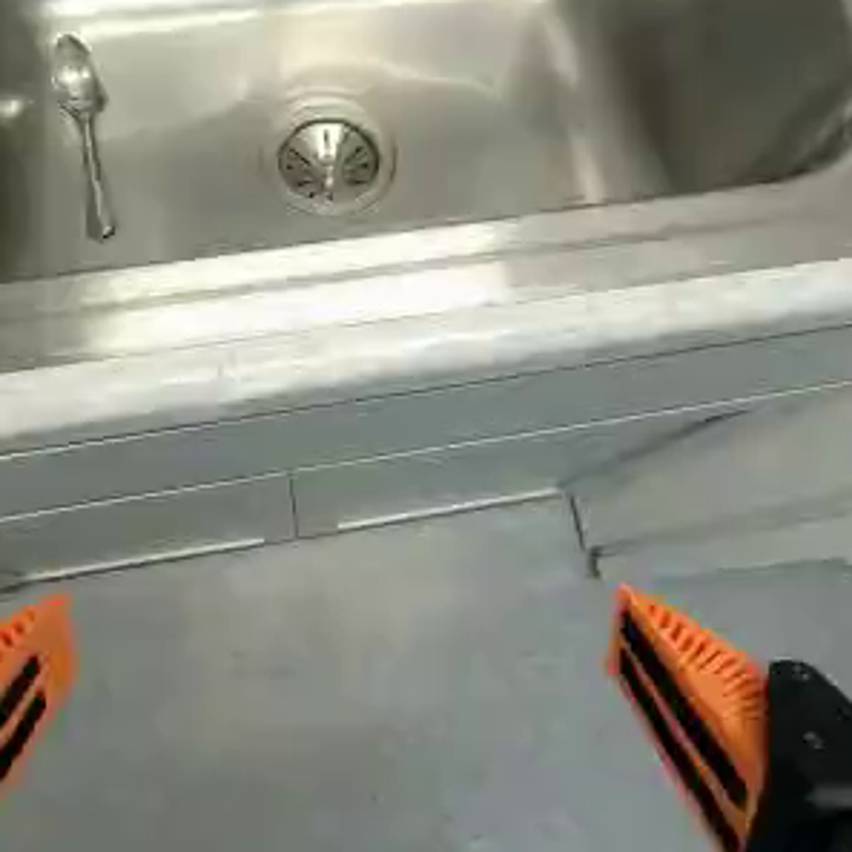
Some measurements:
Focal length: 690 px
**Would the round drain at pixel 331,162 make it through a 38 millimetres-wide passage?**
no

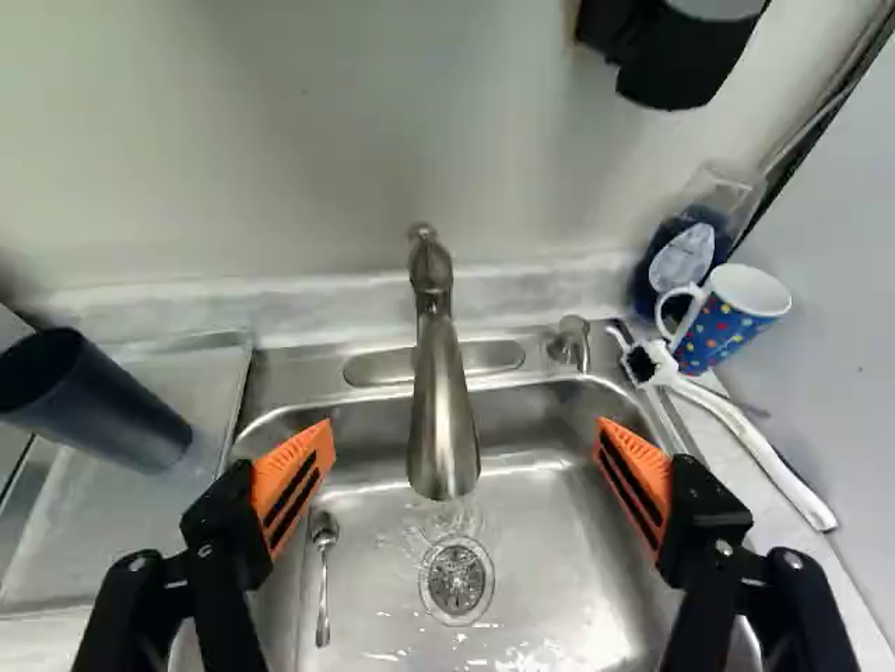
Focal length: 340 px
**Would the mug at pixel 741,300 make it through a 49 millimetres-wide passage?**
no

